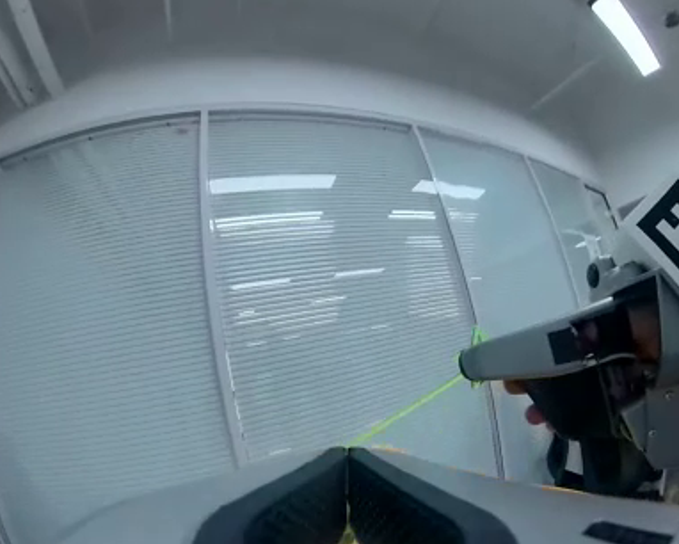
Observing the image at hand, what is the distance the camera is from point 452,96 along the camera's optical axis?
1.730 meters

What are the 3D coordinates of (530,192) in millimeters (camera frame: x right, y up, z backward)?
(1344, 608, -1681)

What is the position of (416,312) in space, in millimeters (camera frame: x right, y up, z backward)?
(320, -160, -1073)

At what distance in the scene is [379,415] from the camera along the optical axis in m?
0.886

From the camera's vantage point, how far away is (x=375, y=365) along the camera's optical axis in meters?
0.948

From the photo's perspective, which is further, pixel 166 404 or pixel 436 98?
pixel 436 98

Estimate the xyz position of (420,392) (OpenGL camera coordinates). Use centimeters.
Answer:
(32.3, -46.9, -96.2)

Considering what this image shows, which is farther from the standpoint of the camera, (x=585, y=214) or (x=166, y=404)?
(x=585, y=214)

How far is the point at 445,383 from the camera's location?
1008mm

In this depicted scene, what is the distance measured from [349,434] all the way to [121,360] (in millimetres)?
822

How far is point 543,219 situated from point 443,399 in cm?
150.0

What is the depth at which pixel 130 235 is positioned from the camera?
2.777 feet

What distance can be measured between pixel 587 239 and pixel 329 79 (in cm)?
233.0

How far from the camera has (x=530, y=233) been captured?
1.519m

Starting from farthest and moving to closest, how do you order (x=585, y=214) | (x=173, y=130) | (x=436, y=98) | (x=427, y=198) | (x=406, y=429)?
(x=585, y=214) > (x=436, y=98) > (x=427, y=198) > (x=173, y=130) > (x=406, y=429)

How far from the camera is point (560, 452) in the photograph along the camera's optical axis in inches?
33.37

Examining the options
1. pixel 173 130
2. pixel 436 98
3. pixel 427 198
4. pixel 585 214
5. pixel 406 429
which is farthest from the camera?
pixel 585 214

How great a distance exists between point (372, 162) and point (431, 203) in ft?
1.135

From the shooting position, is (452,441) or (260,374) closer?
(260,374)

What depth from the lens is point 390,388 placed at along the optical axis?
0.933 meters

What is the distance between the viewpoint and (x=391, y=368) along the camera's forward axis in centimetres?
96.1

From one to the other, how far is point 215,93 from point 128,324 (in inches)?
43.52

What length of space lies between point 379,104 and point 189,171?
3.522 feet
